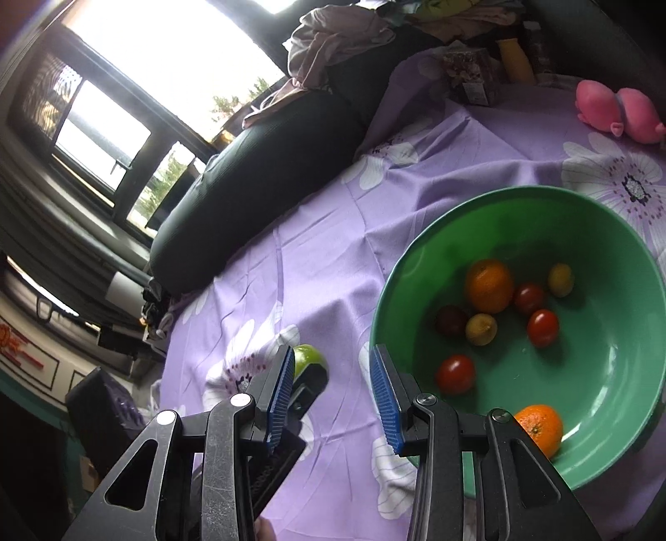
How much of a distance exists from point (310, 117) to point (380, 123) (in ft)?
0.496

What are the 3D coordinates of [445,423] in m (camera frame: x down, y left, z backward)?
(0.042, -0.035, -0.065)

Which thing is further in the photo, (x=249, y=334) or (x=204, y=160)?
(x=204, y=160)

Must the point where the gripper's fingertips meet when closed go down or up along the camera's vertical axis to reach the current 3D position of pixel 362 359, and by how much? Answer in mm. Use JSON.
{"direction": "down", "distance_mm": 28}

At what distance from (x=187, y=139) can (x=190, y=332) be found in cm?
92.8

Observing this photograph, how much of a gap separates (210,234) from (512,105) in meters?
0.746

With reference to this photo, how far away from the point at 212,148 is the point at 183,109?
11.45 inches

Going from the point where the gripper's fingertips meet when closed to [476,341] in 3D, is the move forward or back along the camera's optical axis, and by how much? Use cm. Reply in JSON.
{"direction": "forward", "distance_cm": 4.3}

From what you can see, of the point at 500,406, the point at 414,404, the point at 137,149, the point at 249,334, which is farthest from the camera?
the point at 137,149

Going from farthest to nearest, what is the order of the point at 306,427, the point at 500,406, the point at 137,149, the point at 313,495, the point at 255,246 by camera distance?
the point at 137,149, the point at 255,246, the point at 306,427, the point at 313,495, the point at 500,406

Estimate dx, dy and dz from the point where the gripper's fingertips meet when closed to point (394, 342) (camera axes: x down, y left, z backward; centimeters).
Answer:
(0.4, -4.4, -5.0)

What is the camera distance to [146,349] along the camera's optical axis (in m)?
1.201

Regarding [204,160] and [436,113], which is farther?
[204,160]

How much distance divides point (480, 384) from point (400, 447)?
0.141 m

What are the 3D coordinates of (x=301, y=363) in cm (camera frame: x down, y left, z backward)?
(5.0, 2.0, -16.2)

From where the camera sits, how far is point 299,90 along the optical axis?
46.1 centimetres

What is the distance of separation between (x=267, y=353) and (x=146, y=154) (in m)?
1.285

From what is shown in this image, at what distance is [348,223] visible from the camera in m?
0.382

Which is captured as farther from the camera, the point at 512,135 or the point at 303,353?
the point at 512,135

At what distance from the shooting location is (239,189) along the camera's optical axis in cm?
54.8

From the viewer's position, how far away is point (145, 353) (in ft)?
3.914

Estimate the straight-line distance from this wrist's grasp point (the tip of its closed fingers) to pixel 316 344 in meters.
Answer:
0.154

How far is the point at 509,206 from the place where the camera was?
158 mm

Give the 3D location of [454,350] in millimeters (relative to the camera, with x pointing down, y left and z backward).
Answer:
(54, -102, -193)

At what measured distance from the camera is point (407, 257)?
0.616 feet

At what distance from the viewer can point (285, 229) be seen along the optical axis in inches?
20.06

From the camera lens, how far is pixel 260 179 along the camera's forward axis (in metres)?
0.535
